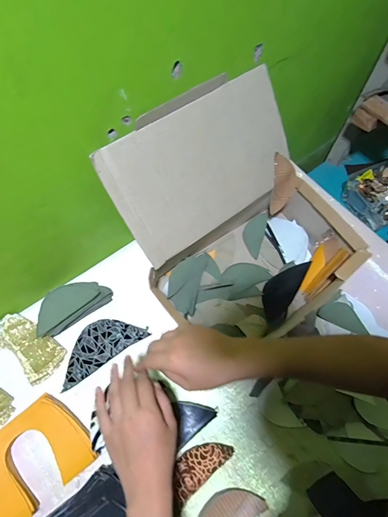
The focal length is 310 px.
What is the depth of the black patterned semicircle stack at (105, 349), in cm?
53.1
